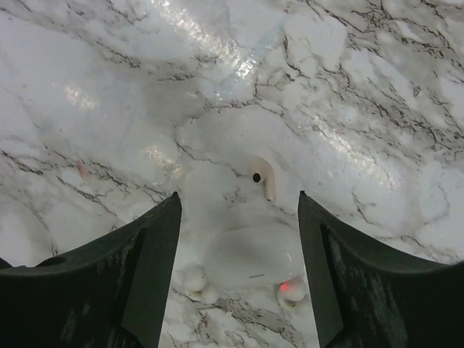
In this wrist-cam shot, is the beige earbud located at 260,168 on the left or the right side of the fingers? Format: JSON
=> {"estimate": "right"}
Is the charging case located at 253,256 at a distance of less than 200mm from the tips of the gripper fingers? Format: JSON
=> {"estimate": true}
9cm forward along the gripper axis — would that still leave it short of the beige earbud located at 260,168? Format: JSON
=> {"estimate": false}
